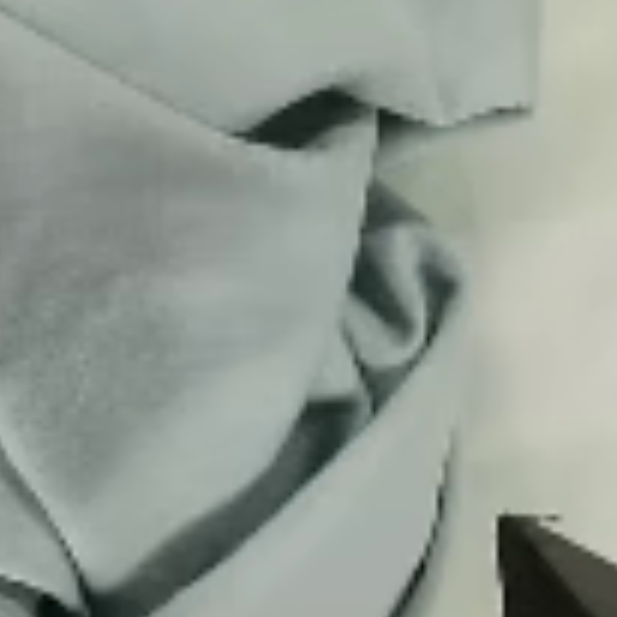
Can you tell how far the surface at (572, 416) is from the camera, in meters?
0.246 meters or so.
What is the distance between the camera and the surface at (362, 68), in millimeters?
228 millimeters.
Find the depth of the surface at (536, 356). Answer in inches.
I'd estimate 9.6 inches.
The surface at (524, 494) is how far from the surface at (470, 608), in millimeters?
Around 22 millimeters.
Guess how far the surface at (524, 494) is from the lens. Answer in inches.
Close to 9.8 inches.
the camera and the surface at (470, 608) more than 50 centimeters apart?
No.
